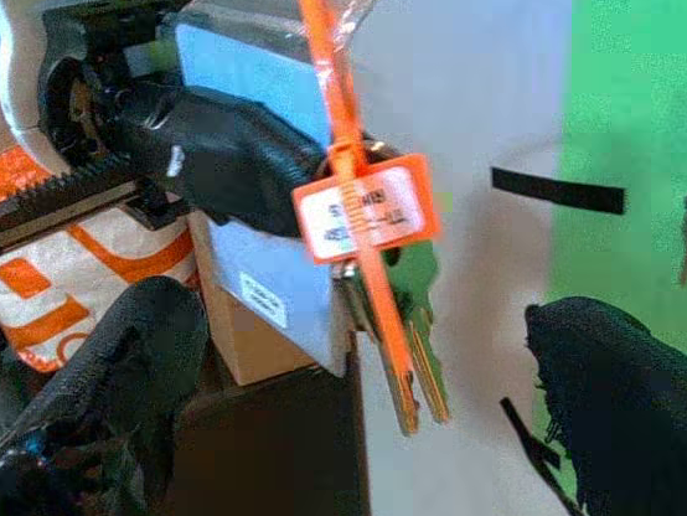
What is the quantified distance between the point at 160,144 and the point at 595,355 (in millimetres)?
102

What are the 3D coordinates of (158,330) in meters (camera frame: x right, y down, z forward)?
(-0.032, 0.012, 0.084)

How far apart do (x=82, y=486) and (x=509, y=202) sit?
384 millimetres

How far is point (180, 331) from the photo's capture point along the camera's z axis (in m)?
0.091

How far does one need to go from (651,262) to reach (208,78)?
0.951 ft

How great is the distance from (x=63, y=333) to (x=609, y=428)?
73.9cm

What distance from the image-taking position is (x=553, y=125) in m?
0.346

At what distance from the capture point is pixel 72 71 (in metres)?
0.138

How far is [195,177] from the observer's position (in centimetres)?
11.3

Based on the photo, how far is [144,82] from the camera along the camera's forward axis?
130mm

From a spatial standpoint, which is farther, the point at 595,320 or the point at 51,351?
the point at 51,351

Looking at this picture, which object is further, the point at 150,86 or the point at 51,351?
the point at 51,351

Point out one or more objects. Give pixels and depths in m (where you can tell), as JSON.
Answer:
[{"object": "metal keys", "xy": [414, 347]}, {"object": "orange rectangular tag", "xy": [368, 209], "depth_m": 0.088}]

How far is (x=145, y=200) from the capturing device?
148mm

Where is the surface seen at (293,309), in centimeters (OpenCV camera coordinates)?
(-1.5, 1.5, 14.4)

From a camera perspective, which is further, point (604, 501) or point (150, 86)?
point (150, 86)

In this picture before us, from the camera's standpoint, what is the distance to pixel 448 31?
41.4 cm

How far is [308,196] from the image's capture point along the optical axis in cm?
9.1
